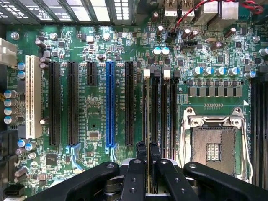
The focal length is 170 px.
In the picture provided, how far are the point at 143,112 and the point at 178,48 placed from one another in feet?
0.268

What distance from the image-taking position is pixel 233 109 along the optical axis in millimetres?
187

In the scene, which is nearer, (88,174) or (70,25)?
(88,174)

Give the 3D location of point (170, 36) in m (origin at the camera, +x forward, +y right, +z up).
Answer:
(0.172, 0.039, 0.070)

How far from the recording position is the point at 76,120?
180mm

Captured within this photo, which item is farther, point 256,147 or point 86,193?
point 256,147

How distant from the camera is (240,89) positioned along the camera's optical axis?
181 millimetres

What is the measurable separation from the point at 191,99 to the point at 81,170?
14.6 centimetres

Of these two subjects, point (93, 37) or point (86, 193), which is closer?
point (86, 193)

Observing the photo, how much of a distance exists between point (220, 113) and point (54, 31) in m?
0.209

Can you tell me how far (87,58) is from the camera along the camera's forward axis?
0.183 m

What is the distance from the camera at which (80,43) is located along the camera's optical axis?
7.19 inches

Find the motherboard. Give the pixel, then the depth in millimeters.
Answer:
(96,121), 184 millimeters

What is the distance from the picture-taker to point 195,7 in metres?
0.140

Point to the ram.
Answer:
(148, 170)

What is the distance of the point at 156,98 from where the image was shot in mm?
182

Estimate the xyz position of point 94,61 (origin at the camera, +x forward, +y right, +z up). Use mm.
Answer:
(183, -44, 46)

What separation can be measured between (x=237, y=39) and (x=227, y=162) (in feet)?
0.463

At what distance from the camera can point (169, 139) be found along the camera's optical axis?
183 mm
